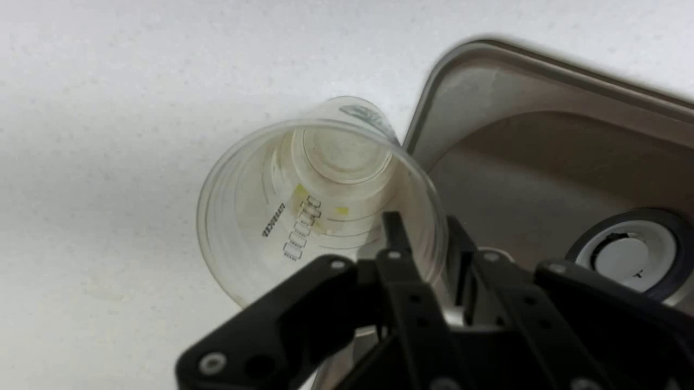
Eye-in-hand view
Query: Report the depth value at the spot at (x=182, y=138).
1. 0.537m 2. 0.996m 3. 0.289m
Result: 3. 0.289m
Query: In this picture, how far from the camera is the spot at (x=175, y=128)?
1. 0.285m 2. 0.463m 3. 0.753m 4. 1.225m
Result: 1. 0.285m
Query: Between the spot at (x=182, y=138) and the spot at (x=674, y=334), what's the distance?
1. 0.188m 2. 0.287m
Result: 2. 0.287m
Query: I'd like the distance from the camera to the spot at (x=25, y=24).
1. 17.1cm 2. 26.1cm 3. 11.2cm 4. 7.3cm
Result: 2. 26.1cm
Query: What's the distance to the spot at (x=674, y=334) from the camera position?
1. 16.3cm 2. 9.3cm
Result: 2. 9.3cm
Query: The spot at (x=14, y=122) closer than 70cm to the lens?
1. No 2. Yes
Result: 2. Yes
